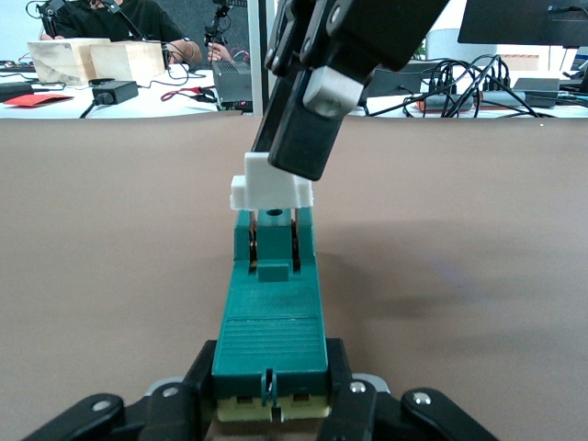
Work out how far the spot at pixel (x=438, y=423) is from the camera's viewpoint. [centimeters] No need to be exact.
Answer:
That's 10 centimeters.
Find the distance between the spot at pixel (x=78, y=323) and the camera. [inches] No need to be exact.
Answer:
7 inches, roughly.
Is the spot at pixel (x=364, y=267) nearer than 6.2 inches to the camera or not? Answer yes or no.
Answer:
no
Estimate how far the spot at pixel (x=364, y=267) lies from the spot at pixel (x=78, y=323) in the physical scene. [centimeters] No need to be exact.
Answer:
Roughly 16 centimeters.
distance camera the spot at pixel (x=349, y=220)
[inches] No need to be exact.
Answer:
Its depth is about 11 inches.
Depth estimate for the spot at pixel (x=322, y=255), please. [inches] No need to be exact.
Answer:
It's 9 inches away.
